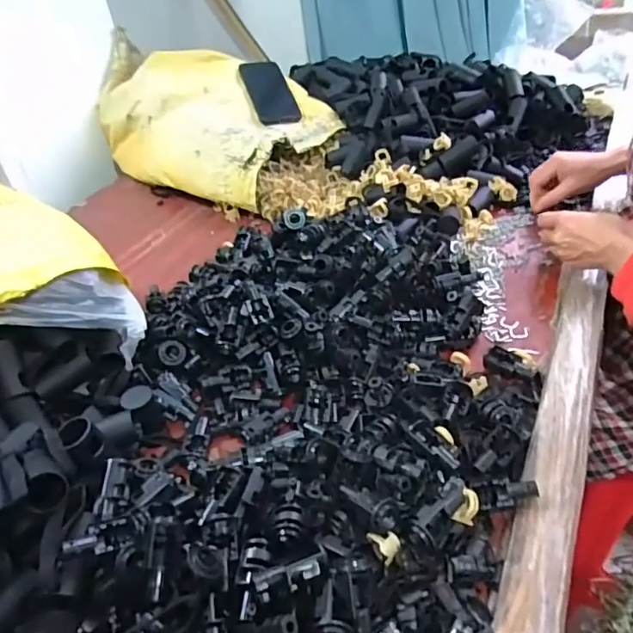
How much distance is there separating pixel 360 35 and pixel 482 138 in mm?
786

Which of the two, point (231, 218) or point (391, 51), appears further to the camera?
point (391, 51)

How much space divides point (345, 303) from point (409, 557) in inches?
11.81

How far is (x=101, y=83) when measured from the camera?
3.668 feet

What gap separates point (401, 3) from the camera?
139.2cm

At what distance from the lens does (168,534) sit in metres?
0.391

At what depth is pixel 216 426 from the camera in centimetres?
54.0

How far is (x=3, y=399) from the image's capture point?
0.523 metres

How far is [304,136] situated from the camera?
3.118ft

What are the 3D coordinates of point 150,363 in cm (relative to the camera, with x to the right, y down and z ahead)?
(-19.3, 5.4, 61.7)

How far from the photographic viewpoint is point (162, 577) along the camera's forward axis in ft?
1.225

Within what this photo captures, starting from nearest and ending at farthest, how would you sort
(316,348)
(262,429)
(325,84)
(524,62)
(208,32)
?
(262,429)
(316,348)
(325,84)
(524,62)
(208,32)

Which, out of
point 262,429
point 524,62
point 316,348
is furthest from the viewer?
point 524,62

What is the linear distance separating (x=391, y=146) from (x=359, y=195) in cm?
10.4

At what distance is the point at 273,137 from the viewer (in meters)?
0.865

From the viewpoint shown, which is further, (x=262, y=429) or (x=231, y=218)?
(x=231, y=218)

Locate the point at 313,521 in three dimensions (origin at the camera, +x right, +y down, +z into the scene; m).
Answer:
(-0.002, 0.158, 0.409)

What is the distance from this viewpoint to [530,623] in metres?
0.362

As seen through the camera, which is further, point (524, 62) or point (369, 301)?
point (524, 62)

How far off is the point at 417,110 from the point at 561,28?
0.621 m

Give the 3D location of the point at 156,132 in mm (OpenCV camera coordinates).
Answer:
(-302, -347, 1001)

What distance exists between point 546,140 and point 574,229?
40.0cm

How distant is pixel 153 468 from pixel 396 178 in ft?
1.786
